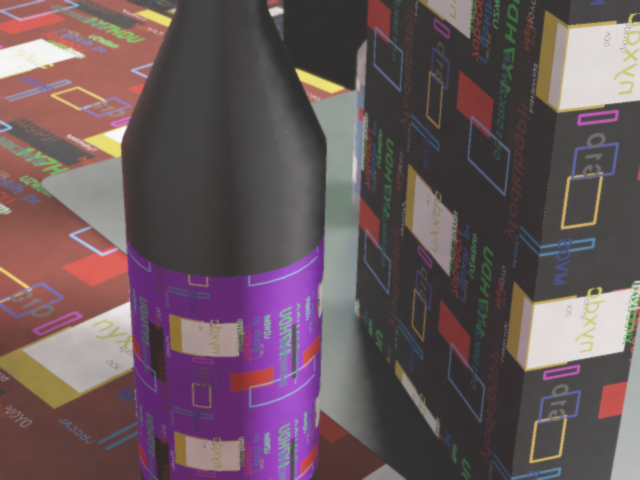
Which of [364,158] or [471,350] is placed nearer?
[471,350]

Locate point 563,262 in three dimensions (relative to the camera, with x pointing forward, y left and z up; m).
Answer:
(0.480, -0.094, -0.009)

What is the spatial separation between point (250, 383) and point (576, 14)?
0.179 m

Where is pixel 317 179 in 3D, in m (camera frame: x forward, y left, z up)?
(0.450, 0.001, 0.022)

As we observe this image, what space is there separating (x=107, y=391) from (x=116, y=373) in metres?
0.016

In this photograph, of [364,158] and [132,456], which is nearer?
[132,456]

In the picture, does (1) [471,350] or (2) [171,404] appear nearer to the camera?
(2) [171,404]

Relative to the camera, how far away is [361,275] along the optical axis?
682 mm

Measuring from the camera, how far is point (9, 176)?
2.773 ft

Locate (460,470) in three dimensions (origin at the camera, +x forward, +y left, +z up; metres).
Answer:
(0.582, -0.066, -0.108)

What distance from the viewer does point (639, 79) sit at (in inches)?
17.72

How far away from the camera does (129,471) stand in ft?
1.902

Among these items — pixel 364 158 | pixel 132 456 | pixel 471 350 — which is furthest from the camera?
pixel 364 158

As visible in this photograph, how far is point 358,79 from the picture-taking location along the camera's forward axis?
76.8 cm

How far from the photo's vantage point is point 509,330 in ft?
1.670

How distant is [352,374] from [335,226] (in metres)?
0.162

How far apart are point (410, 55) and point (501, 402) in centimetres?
16.4

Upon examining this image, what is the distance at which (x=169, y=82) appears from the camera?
16.88 inches

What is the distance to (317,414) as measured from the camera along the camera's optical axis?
51.0 cm

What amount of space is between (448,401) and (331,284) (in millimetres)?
162

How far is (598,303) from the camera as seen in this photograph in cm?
49.6

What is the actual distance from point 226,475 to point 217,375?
0.048 metres

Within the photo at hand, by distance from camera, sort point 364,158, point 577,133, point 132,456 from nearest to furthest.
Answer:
point 577,133, point 132,456, point 364,158
